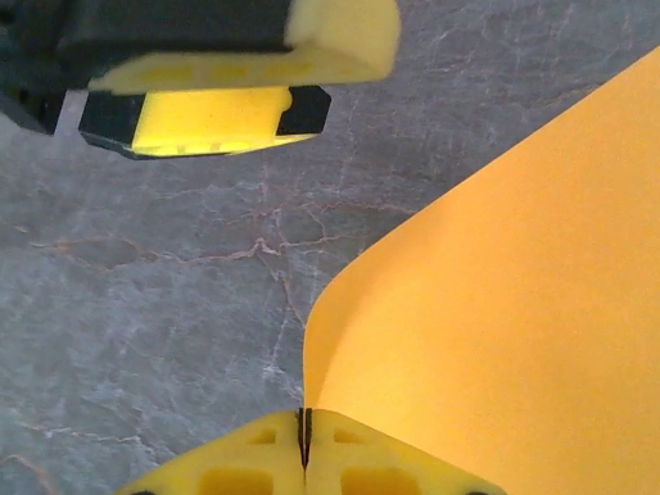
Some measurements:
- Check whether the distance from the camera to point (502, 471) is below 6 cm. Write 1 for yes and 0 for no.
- 0
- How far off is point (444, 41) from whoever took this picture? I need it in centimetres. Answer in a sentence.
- Point (444, 41) sits 21.7 cm from the camera.
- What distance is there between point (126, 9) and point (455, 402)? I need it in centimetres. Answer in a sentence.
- A straight line from point (126, 9) to point (455, 402) would be 13.4 cm long.
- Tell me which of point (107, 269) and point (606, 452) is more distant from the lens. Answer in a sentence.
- Between point (107, 269) and point (606, 452), the more distant from the lens is point (107, 269).
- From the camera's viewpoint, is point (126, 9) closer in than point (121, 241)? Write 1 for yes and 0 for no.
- 1
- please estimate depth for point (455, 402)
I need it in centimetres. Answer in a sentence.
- In this image, the depth of point (455, 402) is roughly 15.4 cm.
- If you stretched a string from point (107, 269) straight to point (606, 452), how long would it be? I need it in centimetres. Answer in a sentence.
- As the crow flies, point (107, 269) to point (606, 452) is 21.3 cm.
